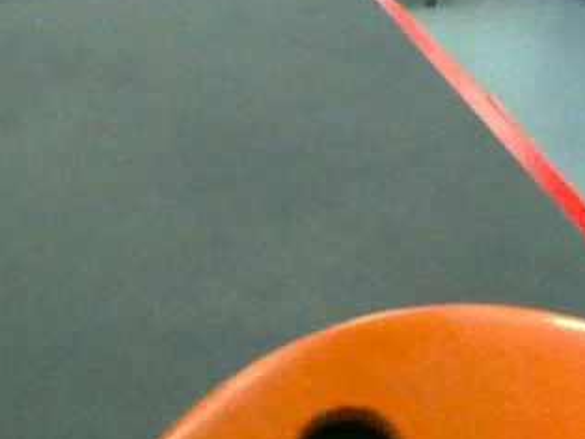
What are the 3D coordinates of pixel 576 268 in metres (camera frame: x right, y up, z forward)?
(0.217, -0.039, 0.575)

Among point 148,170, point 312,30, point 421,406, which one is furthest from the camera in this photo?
point 312,30

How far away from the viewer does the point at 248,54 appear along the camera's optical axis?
0.955m

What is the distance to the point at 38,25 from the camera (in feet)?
3.354

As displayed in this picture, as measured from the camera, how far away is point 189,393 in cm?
43.8

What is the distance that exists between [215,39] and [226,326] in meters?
0.591

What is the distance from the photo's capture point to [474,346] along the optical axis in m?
0.086

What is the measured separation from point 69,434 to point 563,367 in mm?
371

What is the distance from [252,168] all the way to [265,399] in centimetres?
61.9

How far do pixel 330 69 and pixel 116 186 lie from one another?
36.8 centimetres

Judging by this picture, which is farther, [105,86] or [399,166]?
[105,86]

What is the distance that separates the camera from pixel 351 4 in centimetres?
115.6

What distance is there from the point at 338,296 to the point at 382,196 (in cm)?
15.9

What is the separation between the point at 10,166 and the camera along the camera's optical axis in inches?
26.78

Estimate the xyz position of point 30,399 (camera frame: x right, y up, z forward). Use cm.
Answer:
(-15.3, -10.5, 42.7)

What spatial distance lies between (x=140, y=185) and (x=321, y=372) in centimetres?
59.6

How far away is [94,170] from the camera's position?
68.3cm

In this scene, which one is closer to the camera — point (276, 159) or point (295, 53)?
point (276, 159)

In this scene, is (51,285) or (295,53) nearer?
(51,285)

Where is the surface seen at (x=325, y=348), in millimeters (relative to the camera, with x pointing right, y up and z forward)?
(4, -15, 86)

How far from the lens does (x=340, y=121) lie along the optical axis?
797mm

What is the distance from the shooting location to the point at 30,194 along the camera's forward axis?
64.0 cm

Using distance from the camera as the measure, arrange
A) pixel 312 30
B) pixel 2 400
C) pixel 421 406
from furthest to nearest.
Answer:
pixel 312 30 → pixel 2 400 → pixel 421 406
